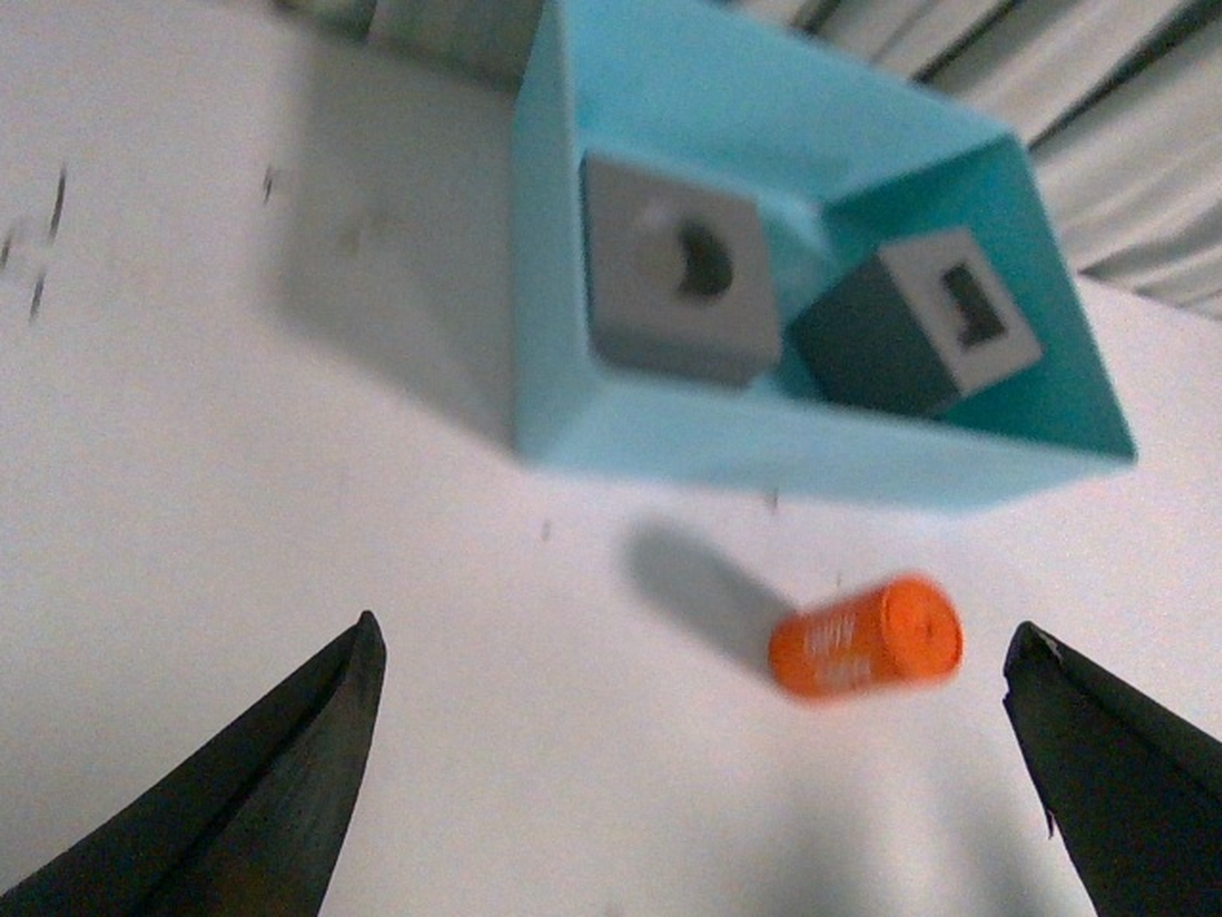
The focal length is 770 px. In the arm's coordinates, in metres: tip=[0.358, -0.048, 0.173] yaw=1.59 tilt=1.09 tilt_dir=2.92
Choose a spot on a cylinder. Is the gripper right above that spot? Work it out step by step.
Cylinder: at (860, 640)
Where the gripper would land: (371, 799)
Gap right in the picture ≈ 0.179 m
Gap up in the picture ≈ 0.066 m
Picture right, in the arm's axes = (cos(yaw), sin(yaw)) = (cos(1.59), sin(1.59)) = (-0.019, 1.000)
Picture up, in the arm's axes = (-sin(yaw), cos(yaw)) = (-1.000, -0.019)
Move = gap right × picture right + gap up × picture up = 0.179 × (-0.019, 1.000) + 0.066 × (-1.000, -0.019) = (-0.069, 0.178) m
New position = tip + move = (0.358, -0.048) + (-0.069, 0.178) = (0.289, 0.130) m
Length of the move = √((-0.069)² + 0.178²) = 0.191 m
Lined up (within 0.02 m)? 0.191 ≥ 0.02, so no
